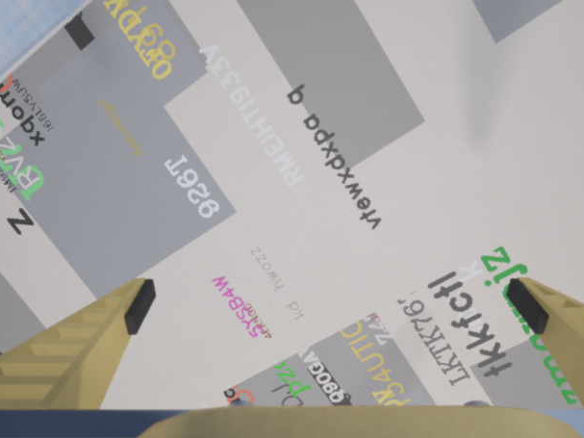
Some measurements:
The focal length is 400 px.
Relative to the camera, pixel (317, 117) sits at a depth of 0.12 meters.
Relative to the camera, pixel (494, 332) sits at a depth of 0.13 meters.
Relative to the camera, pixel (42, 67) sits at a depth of 0.13 meters.
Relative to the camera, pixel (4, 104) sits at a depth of 0.14 meters.
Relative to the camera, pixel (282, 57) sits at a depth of 0.12 meters.
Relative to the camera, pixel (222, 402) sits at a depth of 0.16 meters.
